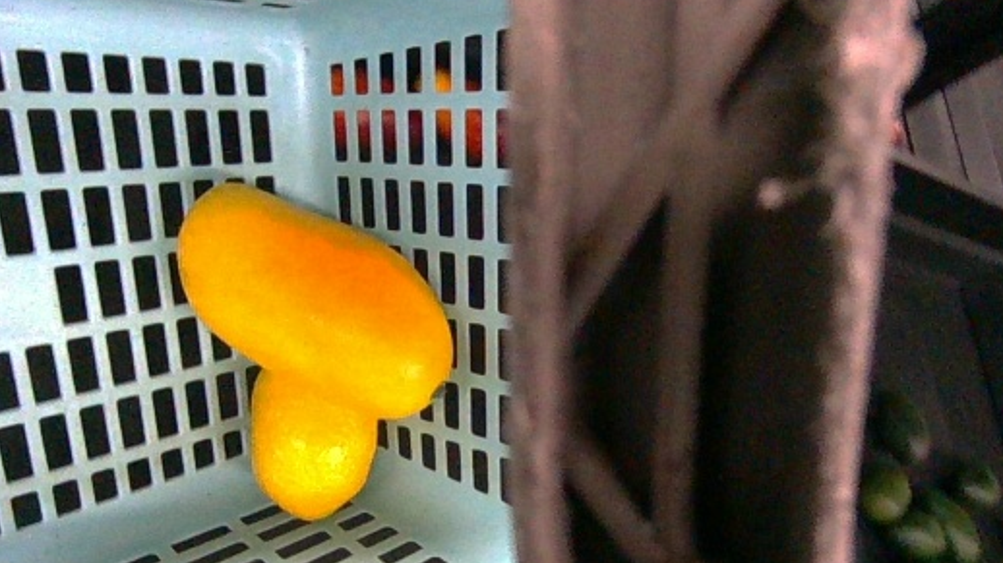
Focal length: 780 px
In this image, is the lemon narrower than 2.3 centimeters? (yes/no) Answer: No.
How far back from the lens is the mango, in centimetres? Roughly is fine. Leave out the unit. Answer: 28
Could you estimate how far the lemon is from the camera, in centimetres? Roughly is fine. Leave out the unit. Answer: 31
